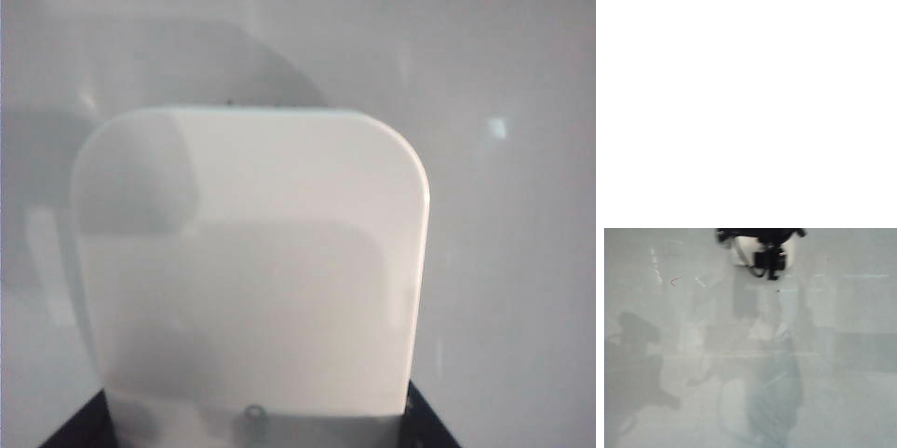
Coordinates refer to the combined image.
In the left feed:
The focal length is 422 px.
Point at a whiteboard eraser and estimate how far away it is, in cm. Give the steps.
Pixel: (252, 262)
Edge pixels: (81, 277), (420, 277)
Size in the image = 420 - 81 = 339 px
Real size ≈ 6.4 cm
Distance = focal length × real size / size in the image = 422 × 6.4 / 339 = 8.0 cm
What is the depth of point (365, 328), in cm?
8.3
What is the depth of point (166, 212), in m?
0.076
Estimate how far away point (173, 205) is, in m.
0.076
